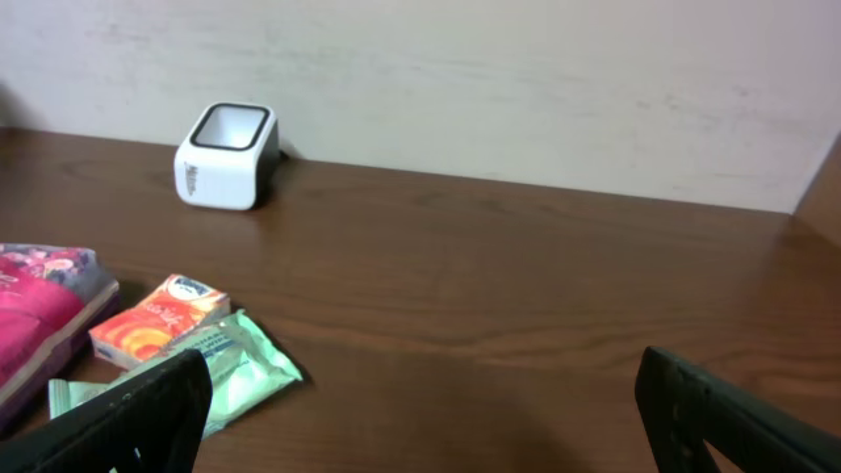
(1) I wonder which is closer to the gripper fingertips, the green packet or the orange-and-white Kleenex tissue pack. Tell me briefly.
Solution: The green packet is nearer.
